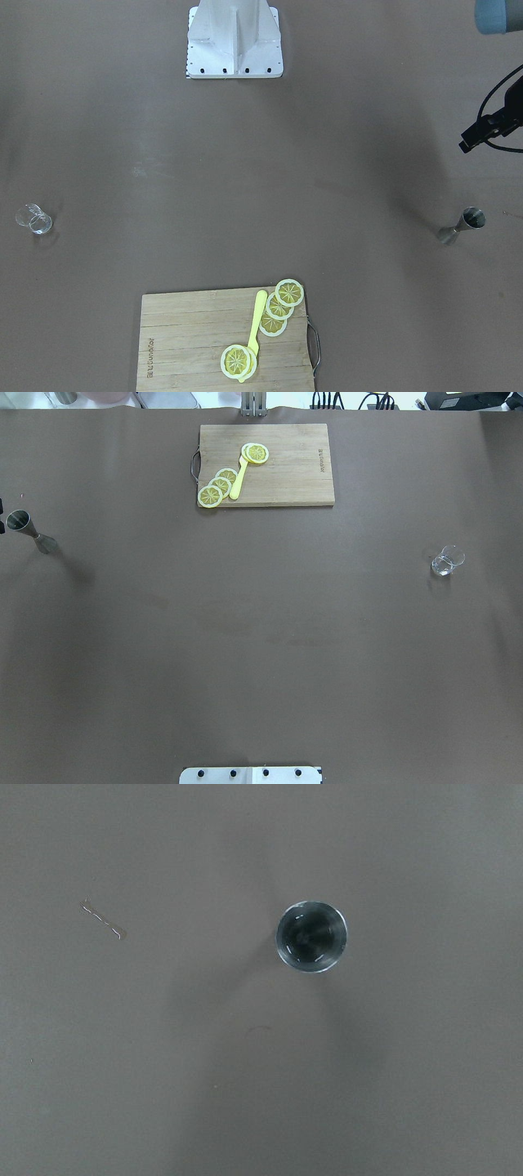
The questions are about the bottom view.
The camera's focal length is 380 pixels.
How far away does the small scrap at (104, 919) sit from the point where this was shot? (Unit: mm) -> 358
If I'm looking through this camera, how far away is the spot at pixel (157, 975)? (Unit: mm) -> 363
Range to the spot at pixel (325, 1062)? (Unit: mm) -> 372
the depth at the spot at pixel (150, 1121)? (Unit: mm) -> 377
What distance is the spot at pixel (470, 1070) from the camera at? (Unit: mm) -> 373
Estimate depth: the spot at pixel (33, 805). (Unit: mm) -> 348
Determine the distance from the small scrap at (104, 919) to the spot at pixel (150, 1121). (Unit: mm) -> 203
